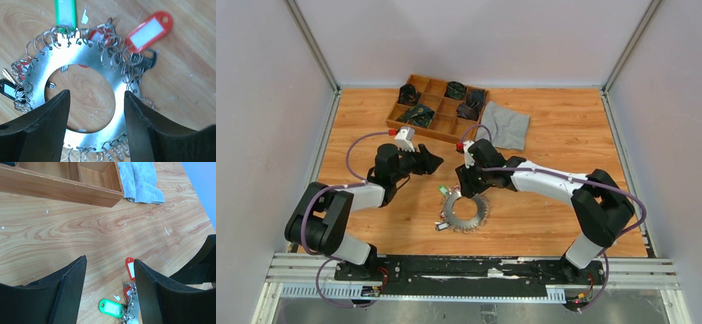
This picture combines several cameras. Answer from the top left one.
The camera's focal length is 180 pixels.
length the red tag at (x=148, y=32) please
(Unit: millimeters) Approx. 47 mm
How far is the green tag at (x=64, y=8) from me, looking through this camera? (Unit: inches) Approx. 7.3 in
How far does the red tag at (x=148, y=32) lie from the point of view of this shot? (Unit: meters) Approx. 0.171 m
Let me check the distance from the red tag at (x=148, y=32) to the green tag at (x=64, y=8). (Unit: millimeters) Approx. 89 mm
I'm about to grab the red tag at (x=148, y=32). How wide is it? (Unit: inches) Approx. 0.8 in
